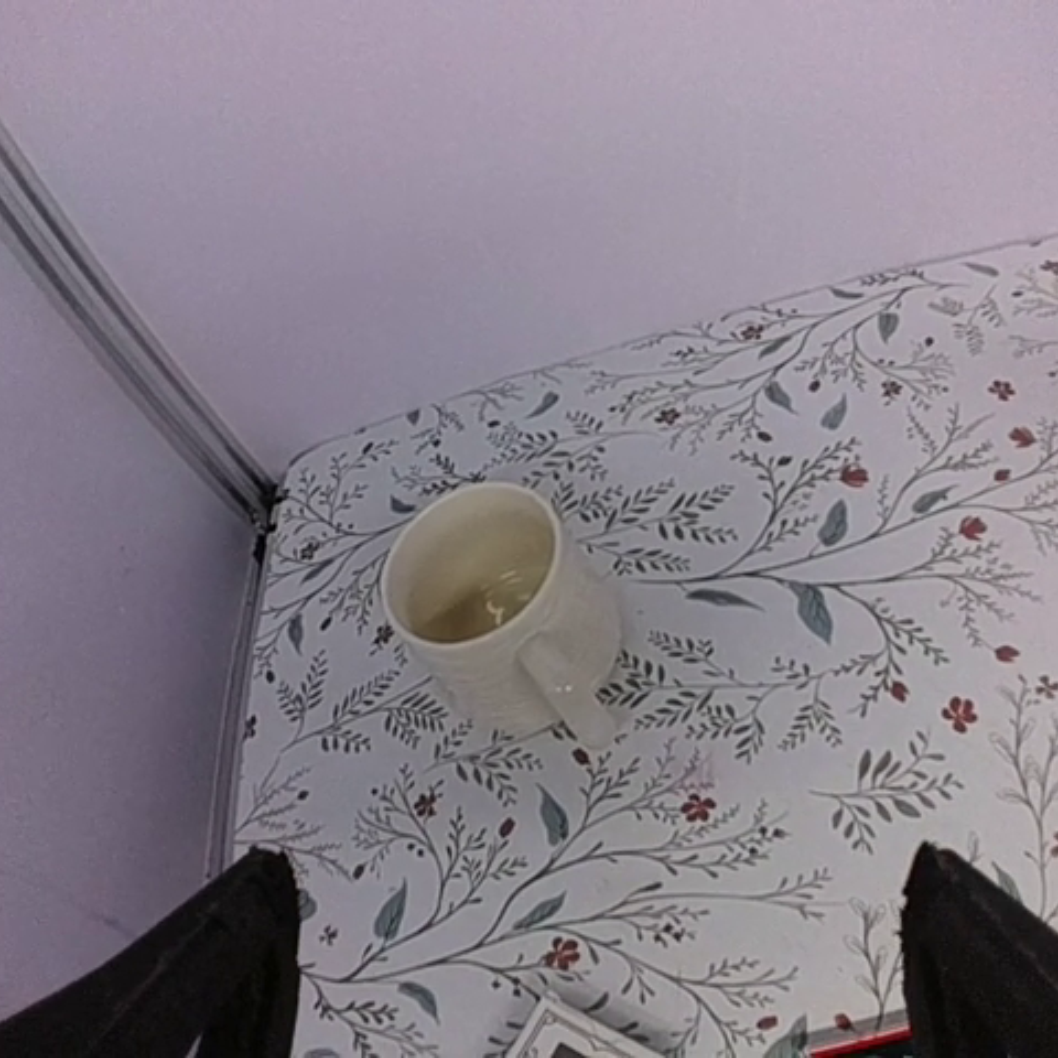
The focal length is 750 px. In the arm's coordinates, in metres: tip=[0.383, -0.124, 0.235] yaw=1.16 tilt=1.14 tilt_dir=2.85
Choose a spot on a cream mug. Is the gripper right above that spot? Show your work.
Cream mug: at (494, 596)
Going straight down, the gripper lands at: (742, 982)
Offset right in the image ≈ -0.112 m
Offset up in the image ≈ 0.197 m
Image right, in the arm's axes = (cos(yaw), sin(yaw)) = (cos(1.16), sin(1.16)) = (0.399, 0.917)
Image up, in the arm's axes = (-sin(yaw), cos(yaw)) = (-0.917, 0.399)
Move = offset right × image right + offset up × image up = -0.112 × (0.399, 0.917) + 0.197 × (-0.917, 0.399) = (-0.225, -0.024) m
New position = tip + move = (0.383, -0.124) + (-0.225, -0.024) = (0.158, -0.148) m
Distance to move = √((-0.225)² + (-0.024)²) = 0.226 m
Lined up (within 0.02 m)? 0.226 ≥ 0.02, so no
